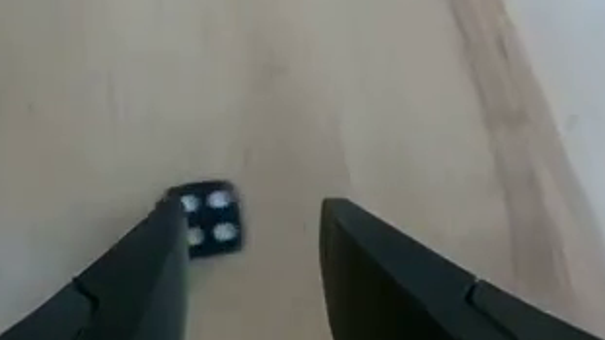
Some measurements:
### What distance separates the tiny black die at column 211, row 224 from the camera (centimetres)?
11

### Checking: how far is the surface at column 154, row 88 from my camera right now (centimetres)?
13

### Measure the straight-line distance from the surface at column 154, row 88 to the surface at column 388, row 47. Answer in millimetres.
54

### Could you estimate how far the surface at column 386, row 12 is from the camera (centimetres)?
15

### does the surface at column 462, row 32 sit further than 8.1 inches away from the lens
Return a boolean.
False

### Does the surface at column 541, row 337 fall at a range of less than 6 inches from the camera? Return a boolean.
True

